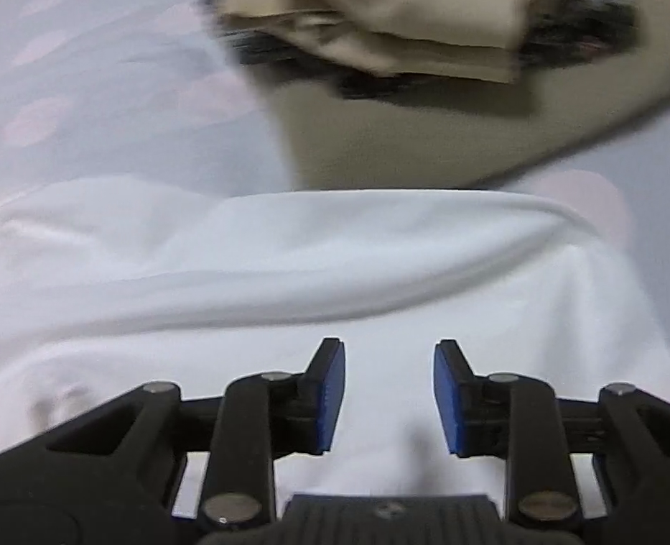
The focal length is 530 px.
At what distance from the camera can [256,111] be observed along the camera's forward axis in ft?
1.23

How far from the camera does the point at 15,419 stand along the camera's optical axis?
0.23m

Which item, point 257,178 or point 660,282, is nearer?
point 660,282

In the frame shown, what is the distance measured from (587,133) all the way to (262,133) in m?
0.22

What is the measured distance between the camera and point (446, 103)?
0.942 ft

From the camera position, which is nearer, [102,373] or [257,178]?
[102,373]

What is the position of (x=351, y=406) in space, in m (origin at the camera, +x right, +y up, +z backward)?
(0.007, -0.064, -0.250)

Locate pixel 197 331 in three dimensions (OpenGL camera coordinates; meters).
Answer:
(-0.075, -0.033, -0.283)

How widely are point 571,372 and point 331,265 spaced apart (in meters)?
0.13

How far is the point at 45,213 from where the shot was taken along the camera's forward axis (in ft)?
1.04

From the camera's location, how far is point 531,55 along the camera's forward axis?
0.29 m

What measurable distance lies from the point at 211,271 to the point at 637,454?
26.0 cm

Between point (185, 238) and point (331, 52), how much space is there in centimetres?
13.8

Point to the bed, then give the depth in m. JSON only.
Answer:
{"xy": [4, 42], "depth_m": 0.467}

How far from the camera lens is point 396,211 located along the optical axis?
0.894 feet

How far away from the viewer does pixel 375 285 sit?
0.894 ft

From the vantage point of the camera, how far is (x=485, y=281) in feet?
0.90

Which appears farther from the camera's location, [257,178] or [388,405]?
[257,178]
